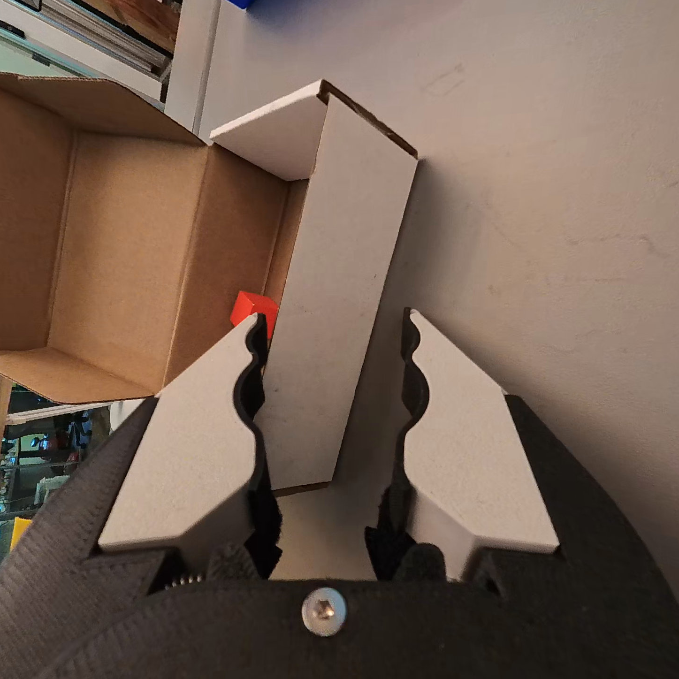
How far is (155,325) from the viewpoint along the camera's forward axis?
0.727ft

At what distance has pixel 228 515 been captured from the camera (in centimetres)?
6.8

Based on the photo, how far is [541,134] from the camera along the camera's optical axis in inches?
4.93

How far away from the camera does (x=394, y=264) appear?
167mm

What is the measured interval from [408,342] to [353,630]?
91 mm

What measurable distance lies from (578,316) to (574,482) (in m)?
0.06

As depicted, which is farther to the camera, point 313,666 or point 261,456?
point 261,456

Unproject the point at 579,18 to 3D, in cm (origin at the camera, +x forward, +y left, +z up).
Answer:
(12.2, -7.5, 10.1)

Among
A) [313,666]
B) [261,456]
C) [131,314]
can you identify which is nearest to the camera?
[313,666]

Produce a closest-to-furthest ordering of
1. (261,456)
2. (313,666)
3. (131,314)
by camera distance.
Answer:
(313,666)
(261,456)
(131,314)

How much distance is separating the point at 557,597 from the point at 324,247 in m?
0.12

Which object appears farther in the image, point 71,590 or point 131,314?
point 131,314

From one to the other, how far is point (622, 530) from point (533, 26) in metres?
0.16

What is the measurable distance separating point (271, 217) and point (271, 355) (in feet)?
0.42

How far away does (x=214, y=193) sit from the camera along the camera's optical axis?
0.692 ft

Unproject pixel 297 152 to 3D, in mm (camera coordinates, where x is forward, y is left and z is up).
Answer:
(185, 20, 90)

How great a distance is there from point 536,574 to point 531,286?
0.290 feet

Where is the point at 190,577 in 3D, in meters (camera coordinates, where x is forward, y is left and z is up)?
(0.065, 0.026, -0.042)

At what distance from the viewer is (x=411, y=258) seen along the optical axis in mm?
160

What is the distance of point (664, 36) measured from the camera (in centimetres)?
10.4

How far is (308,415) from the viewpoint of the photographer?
0.16 metres

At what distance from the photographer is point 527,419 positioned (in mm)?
85
